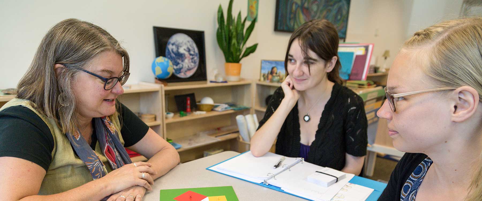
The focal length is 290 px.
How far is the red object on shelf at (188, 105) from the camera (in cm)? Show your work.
Edge pixels: (188, 96), (188, 112)
Actual span ≈ 15.8 cm
Span in pixels = 112 − 96 = 16 px
Depth = focal length × actual span ÷ span in pixels = 290 × 15.8 ÷ 16 = 286.4 cm
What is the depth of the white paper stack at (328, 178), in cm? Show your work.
Edge pixels: (306, 180), (346, 173)
Actual span ≈ 16.1 cm
Span in pixels = √((346 − 306)² + (180 − 173)²) = 41 px
Depth = focal length × actual span ÷ span in pixels = 290 × 16.1 ÷ 41 = 113.9 cm
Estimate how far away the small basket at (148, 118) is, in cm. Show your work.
Edge pixels: (140, 117), (156, 117)
Actual span ≈ 12.9 cm
Span in pixels = 156 − 140 = 16 px
Depth = focal length × actual span ÷ span in pixels = 290 × 12.9 ÷ 16 = 233.8 cm
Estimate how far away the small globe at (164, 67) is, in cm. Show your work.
Edge pixels: (162, 56), (162, 79)
Actual span ≈ 19.5 cm
Span in pixels = 79 − 56 = 23 px
Depth = focal length × actual span ÷ span in pixels = 290 × 19.5 ÷ 23 = 245.9 cm
